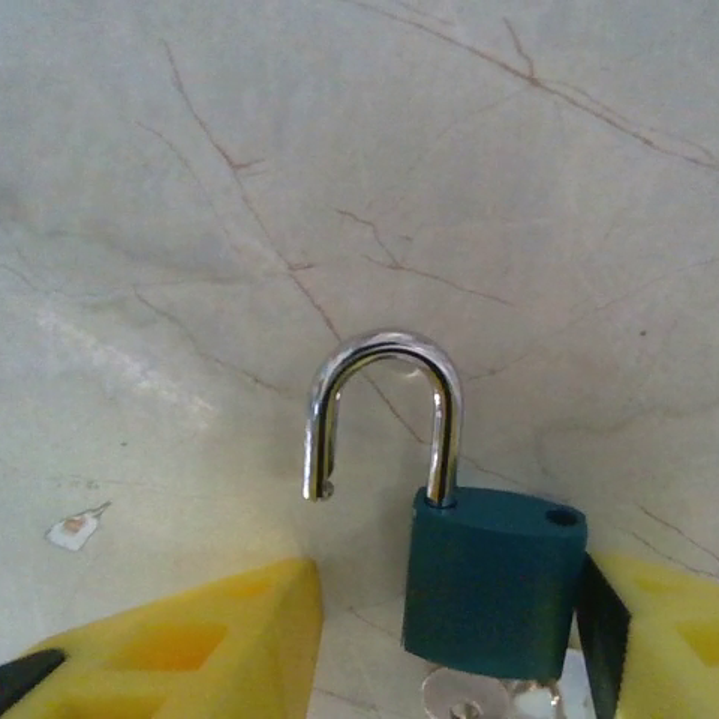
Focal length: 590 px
Would the tiny white scrap located at (x=78, y=525) sit on the left once the photo is rotated through 180 degrees?

no

Suppose the tiny white scrap located at (x=78, y=525) got nudged directly away from the blue padlock located at (x=493, y=586). Would it move to the right or left in the image?

left

